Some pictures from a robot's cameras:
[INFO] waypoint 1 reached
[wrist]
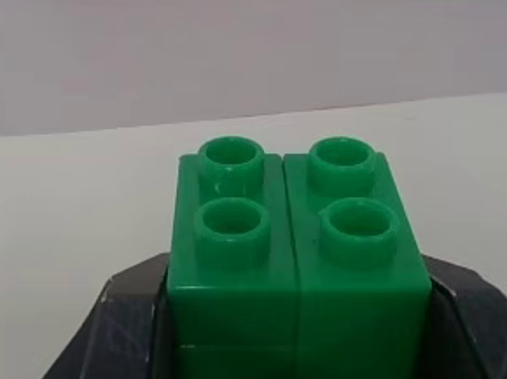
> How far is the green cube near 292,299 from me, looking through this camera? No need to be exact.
roughly 8 cm
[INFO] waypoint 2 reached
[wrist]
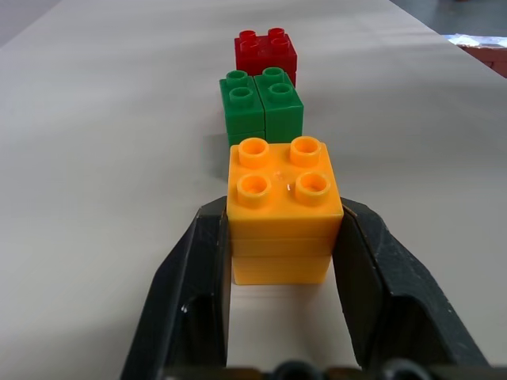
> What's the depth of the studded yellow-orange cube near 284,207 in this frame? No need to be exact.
roughly 8 cm
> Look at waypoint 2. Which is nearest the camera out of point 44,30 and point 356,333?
point 356,333
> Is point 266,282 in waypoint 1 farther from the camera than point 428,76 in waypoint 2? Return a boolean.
false
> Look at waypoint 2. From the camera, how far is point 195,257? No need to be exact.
roughly 7 cm
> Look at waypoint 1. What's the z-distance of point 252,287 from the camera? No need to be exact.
roughly 8 cm
